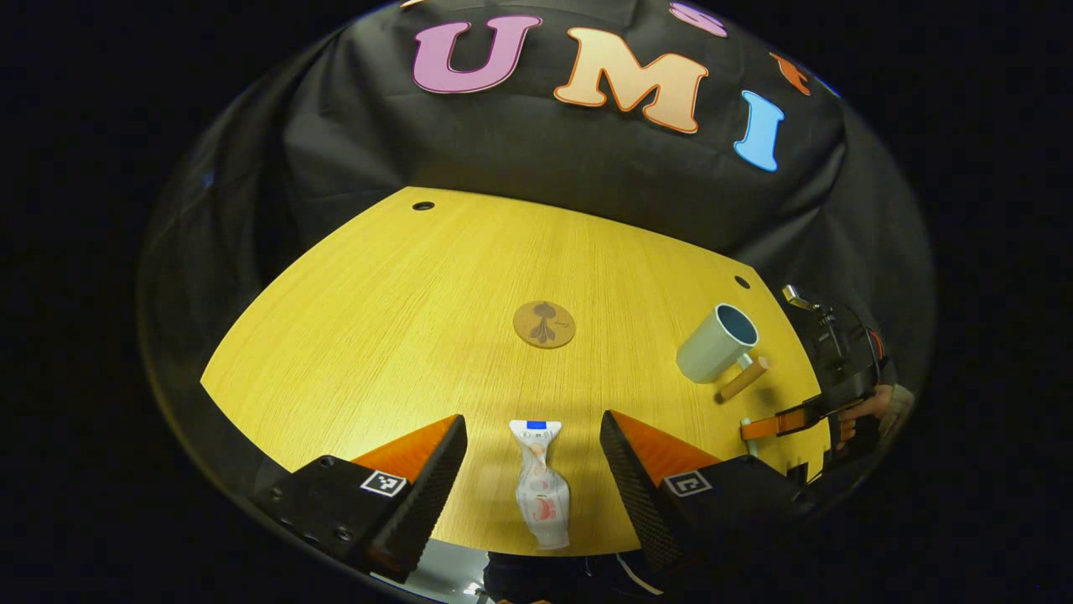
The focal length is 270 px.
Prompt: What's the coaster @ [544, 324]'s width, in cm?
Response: To grasp the coaster @ [544, 324], the gripper must open about 8.8 centimetres.

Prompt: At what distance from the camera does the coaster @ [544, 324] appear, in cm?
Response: The camera is separated from the coaster @ [544, 324] by 37.7 centimetres.

